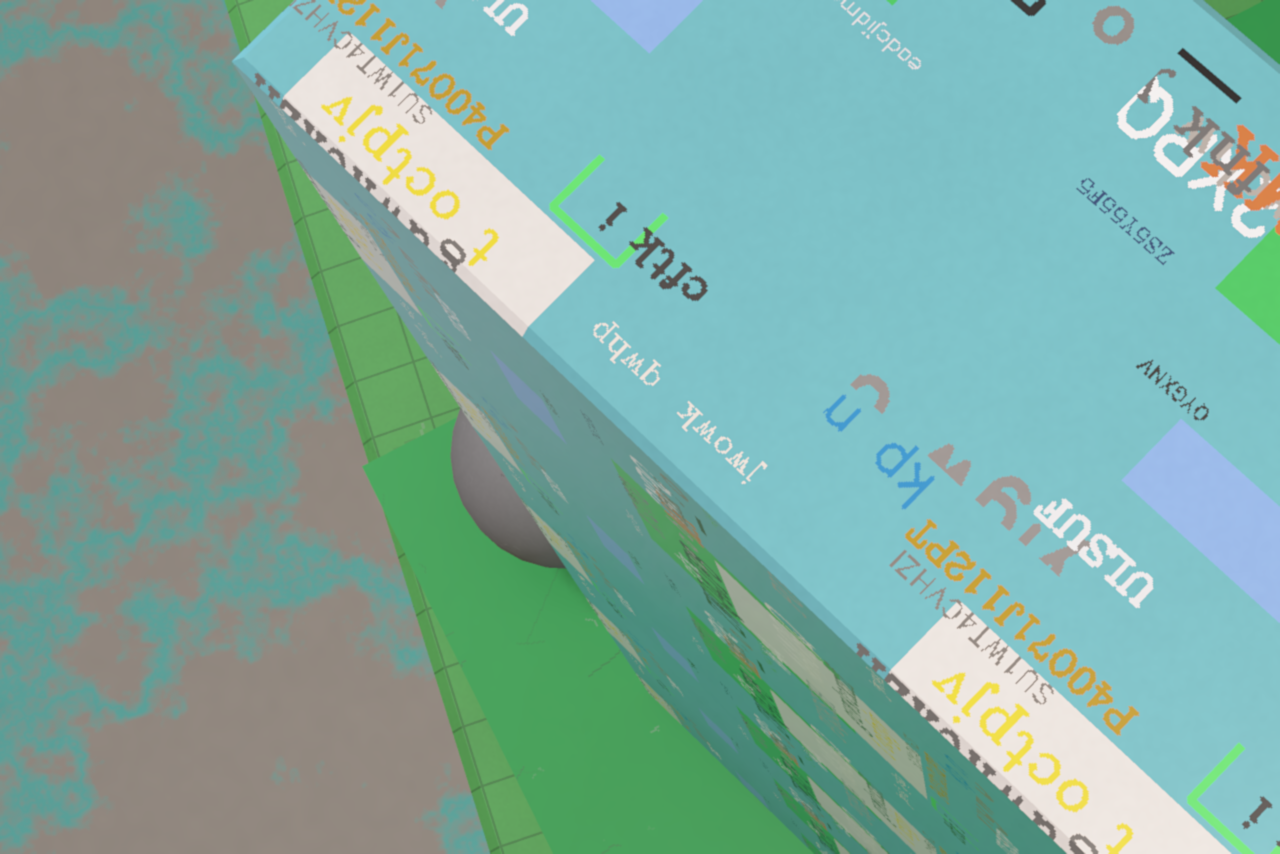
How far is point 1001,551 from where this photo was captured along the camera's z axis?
23.0 centimetres

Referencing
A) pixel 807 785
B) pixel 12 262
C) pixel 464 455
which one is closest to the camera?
pixel 807 785

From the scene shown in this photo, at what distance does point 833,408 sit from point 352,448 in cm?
132.1

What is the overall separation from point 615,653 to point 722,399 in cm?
31.0

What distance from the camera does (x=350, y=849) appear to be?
1499mm

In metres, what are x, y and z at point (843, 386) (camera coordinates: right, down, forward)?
(0.015, -0.003, 0.234)

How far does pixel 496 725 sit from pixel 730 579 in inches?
11.21

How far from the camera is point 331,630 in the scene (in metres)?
1.526

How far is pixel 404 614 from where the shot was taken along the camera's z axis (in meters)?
1.524

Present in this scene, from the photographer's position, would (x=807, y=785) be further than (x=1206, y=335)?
Yes

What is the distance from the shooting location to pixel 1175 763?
225 mm

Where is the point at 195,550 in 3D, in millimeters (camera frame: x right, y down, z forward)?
(-215, 60, 1543)

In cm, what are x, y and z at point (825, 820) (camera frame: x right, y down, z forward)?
(2.5, 5.3, 42.7)

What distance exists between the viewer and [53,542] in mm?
1551

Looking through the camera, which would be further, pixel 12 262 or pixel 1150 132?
pixel 12 262

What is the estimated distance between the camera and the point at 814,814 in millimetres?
436

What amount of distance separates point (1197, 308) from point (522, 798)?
32.2cm

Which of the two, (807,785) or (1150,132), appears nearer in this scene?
(1150,132)

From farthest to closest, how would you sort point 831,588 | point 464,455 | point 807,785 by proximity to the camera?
point 464,455
point 807,785
point 831,588

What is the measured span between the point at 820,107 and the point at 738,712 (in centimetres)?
16.2

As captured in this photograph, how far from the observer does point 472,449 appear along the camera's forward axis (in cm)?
52.0

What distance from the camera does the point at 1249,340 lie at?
0.232m

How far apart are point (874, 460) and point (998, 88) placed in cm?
3.0
